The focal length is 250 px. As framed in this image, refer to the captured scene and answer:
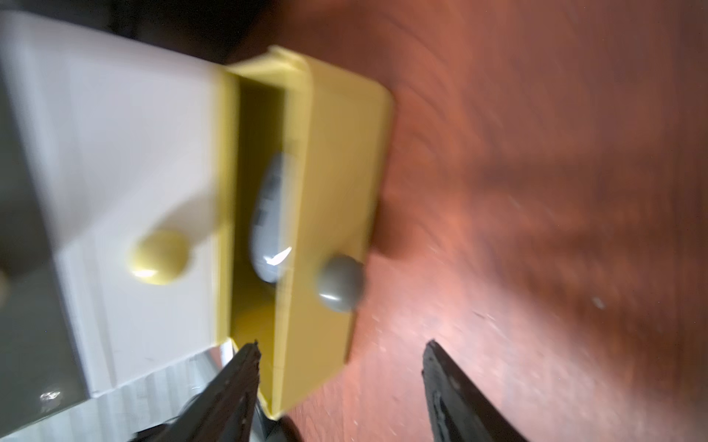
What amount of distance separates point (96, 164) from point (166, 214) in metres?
0.04

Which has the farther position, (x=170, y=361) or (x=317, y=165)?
(x=170, y=361)

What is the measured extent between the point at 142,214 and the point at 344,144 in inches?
4.37

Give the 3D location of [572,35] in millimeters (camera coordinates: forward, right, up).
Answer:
(85, 79, 58)

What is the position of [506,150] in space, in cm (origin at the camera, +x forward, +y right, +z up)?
(10.2, 6.7, 2.6)

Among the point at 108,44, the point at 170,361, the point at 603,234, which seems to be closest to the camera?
the point at 603,234

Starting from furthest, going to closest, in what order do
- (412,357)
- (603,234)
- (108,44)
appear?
(412,357)
(108,44)
(603,234)

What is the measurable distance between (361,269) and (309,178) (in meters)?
0.05

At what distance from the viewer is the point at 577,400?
94 millimetres

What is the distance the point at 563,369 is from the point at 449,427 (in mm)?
55

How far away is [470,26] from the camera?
0.350ft

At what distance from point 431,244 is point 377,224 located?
0.04m

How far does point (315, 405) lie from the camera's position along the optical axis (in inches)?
9.31

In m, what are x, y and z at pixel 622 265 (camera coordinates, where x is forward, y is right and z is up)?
(0.082, 0.093, -0.015)

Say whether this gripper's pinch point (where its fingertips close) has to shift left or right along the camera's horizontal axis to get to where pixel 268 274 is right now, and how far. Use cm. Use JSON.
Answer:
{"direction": "left", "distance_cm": 5.6}

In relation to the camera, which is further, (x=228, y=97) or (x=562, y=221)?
(x=228, y=97)

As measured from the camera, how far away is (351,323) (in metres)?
0.18

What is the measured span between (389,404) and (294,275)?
4.49 inches

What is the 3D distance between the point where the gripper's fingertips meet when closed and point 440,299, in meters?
0.06

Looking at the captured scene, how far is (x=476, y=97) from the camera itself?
0.356 feet

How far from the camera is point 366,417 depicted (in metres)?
0.18

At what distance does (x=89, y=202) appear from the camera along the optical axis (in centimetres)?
11.7

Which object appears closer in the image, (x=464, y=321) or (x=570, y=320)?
(x=570, y=320)

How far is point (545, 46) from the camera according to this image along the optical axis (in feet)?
0.29

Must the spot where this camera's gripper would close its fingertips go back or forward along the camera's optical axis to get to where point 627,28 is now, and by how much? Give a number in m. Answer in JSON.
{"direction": "back", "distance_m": 0.019}

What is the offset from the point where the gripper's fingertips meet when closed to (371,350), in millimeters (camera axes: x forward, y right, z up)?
(79, 19, -36)

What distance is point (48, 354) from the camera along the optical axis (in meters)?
0.13
